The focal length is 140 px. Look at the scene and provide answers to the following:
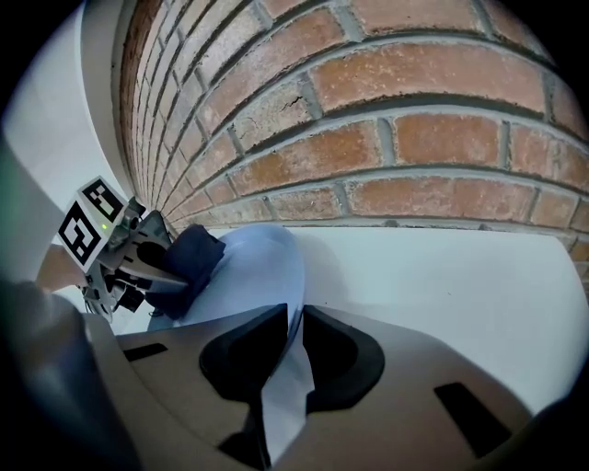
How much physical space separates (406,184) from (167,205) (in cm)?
93.5

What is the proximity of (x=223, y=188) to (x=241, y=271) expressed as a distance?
180 millimetres

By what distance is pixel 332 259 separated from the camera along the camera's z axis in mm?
164

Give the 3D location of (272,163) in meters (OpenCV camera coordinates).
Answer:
(-0.028, -0.097, 0.170)

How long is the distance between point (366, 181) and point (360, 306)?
5.00 inches

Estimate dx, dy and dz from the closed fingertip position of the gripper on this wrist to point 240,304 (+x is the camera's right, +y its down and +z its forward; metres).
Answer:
(-0.060, 0.032, 0.051)

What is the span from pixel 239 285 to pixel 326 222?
150 mm

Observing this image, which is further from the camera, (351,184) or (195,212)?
(195,212)

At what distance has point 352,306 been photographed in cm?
11.8

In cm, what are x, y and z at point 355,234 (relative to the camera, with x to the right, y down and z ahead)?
(8.0, -0.3, 17.2)

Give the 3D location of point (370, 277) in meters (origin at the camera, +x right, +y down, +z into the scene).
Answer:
(0.078, 0.042, 0.128)

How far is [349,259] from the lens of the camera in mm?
154

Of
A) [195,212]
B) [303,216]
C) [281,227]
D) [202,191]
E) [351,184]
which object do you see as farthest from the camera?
[195,212]

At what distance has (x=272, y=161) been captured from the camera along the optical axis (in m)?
0.168

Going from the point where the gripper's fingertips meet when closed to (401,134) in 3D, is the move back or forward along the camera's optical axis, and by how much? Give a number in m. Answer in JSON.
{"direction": "back", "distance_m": 0.020}

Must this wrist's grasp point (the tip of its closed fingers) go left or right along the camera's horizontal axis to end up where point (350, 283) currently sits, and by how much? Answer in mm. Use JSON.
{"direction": "right", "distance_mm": 65}

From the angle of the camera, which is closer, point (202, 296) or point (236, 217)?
point (202, 296)

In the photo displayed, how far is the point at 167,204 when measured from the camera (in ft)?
1.947

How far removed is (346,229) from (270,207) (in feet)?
0.426

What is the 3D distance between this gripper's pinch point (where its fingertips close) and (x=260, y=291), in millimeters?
59

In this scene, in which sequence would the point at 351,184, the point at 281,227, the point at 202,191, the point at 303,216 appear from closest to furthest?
the point at 351,184
the point at 281,227
the point at 303,216
the point at 202,191

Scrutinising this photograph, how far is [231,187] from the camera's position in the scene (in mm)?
243

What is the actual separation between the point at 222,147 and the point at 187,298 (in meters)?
0.242

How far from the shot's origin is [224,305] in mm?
166

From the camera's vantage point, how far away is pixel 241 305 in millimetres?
156

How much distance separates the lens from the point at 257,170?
190 mm

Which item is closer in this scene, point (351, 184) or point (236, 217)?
point (351, 184)
